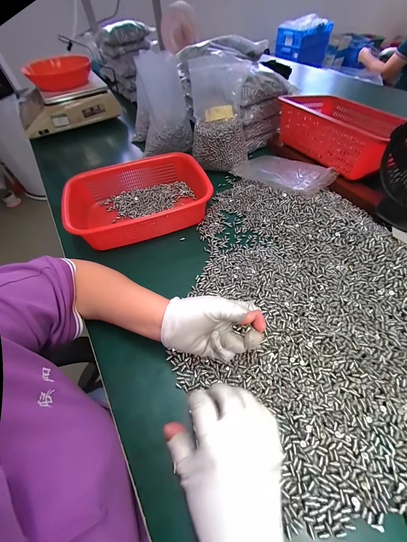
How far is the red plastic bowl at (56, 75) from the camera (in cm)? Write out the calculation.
Endpoints: (22, 73), (89, 60)
Actual size ≈ 22.2 cm
Size in pixels = √((89 - 22)² + (73 - 60)²) = 68 px
Focal length ≈ 220 px
Depth = focal length × actual size / size in pixels = 220 × 22.2 / 68 = 71.8 cm
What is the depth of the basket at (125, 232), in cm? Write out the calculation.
Endpoints: (61, 218), (212, 184)
Actual size ≈ 33.6 cm
Size in pixels = √((212 - 61)² + (218 - 184)²) = 155 px
Depth = focal length × actual size / size in pixels = 220 × 33.6 / 155 = 47.7 cm
